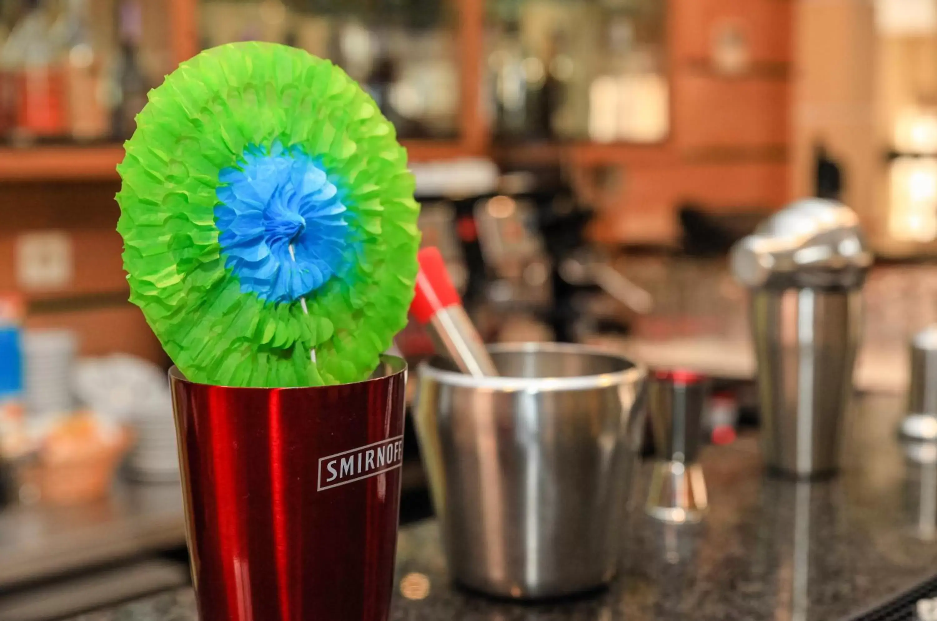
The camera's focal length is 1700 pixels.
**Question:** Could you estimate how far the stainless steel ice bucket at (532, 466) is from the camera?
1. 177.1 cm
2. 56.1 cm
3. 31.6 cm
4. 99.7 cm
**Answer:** 4.

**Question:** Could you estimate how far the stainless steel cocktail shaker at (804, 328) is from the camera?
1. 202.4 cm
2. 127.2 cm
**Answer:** 2.

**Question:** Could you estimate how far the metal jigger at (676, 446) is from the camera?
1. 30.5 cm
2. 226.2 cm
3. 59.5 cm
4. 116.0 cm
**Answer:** 4.

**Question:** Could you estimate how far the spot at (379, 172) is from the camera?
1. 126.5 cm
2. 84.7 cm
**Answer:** 2.

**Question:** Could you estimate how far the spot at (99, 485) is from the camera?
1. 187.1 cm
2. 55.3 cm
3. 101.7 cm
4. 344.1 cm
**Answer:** 1.

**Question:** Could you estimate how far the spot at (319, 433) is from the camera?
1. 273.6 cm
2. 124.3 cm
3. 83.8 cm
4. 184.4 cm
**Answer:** 3.

